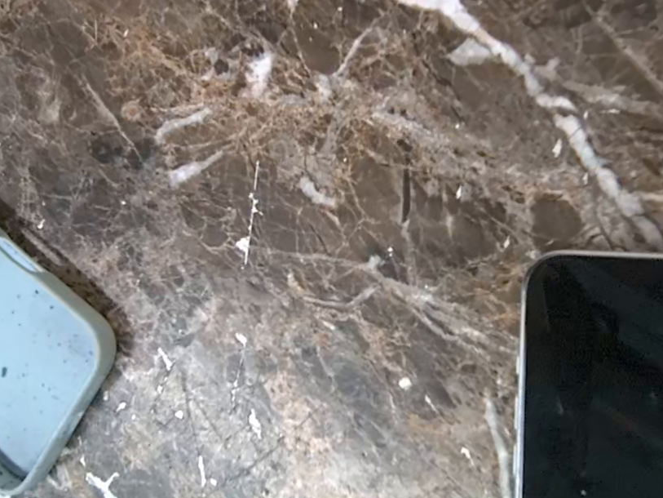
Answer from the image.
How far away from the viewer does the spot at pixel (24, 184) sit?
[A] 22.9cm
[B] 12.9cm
A
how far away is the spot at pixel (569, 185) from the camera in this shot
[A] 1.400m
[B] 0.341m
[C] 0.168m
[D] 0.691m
C
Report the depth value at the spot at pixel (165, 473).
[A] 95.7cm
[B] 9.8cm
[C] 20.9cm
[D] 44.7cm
C
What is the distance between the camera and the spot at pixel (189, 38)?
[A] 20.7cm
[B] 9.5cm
A
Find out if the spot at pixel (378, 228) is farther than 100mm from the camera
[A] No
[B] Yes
B
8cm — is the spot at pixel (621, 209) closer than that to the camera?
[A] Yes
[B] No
B
